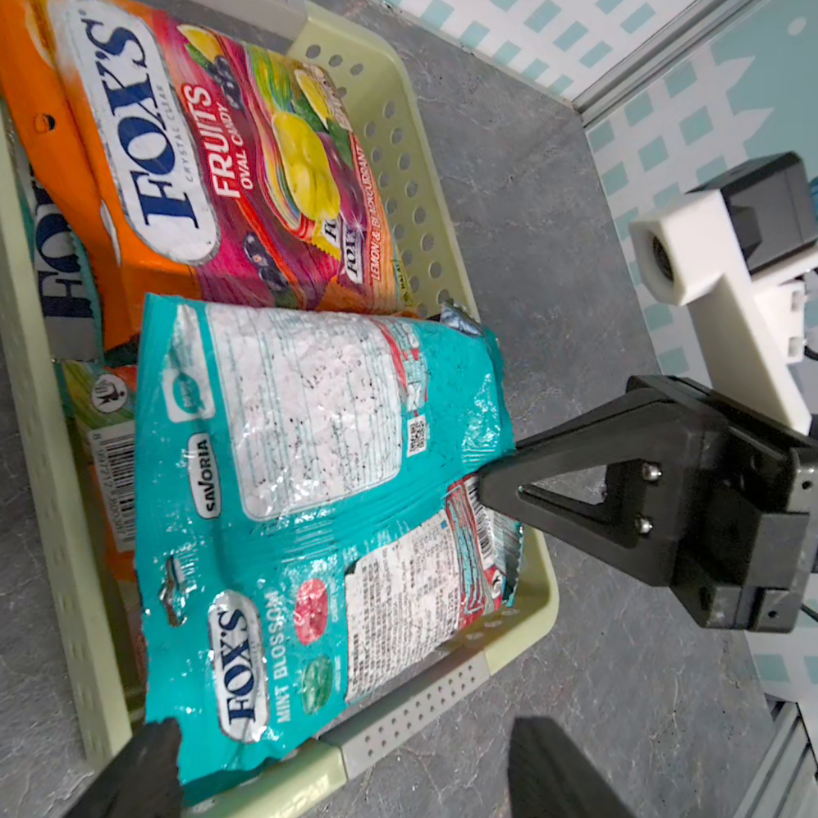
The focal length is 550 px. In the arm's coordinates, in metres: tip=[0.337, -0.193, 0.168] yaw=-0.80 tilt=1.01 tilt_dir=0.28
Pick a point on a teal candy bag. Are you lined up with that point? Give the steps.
Teal candy bag: pixel (293, 564)
Where the gripper would land if it went straight down: (94, 711)
Offset right in the image ≈ 0.023 m
Offset up in the image ≈ 0.040 m
Image right, in the arm's axes = (cos(yaw), sin(yaw)) = (cos(-0.80), sin(-0.80)) = (0.697, -0.717)
Image up, in the arm's axes = (-sin(yaw), cos(yaw)) = (0.717, 0.697)
Move = offset right × image right + offset up × image up = 0.023 × (0.697, -0.717) + 0.040 × (0.717, 0.697) = (0.045, 0.011) m
New position = tip + move = (0.337, -0.193) + (0.045, 0.011) = (0.382, -0.182) m
Length of the move = √(0.045² + 0.011²) = 0.046 m
Lined up (within 0.02 m)? 0.046 ≥ 0.02, so no
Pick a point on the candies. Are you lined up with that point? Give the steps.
Candies: pixel (191, 164)
Where the gripper would land if it went straight down: (94, 711)
Offset right in the image ≈ -0.015 m, after correcting for the viewing angle (in raw pixels, the point is right of the landing spot)
Offset up in the image ≈ 0.173 m
Image right, in the arm's axes = (cos(yaw), sin(yaw)) = (cos(-0.80), sin(-0.80)) = (0.697, -0.717)
Image up, in the arm's axes = (-sin(yaw), cos(yaw)) = (0.717, 0.697)
Move = offset right × image right + offset up × image up = -0.015 × (0.697, -0.717) + 0.173 × (0.717, 0.697) = (0.114, 0.131) m
New position = tip + move = (0.337, -0.193) + (0.114, 0.131) = (0.451, -0.062) m
Length of the move = √(0.114² + 0.131²) = 0.174 m
Lined up (within 0.02 m)? 0.174 ≥ 0.02, so no
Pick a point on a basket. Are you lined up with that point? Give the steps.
Basket: pixel (20, 326)
Where the gripper would land if it went straight down: (94, 711)
Offset right in the image ≈ -0.055 m
Offset up in the image ≈ 0.098 m
Image right, in the arm's axes = (cos(yaw), sin(yaw)) = (cos(-0.80), sin(-0.80)) = (0.697, -0.717)
Image up, in the arm's axes = (-sin(yaw), cos(yaw)) = (0.717, 0.697)
Move = offset right × image right + offset up × image up = -0.055 × (0.697, -0.717) + 0.098 × (0.717, 0.697) = (0.032, 0.108) m
New position = tip + move = (0.337, -0.193) + (0.032, 0.108) = (0.369, -0.085) m
Length of the move = √(0.032² + 0.108²) = 0.113 m
Lined up (within 0.02 m)? 0.113 ≥ 0.02, so no
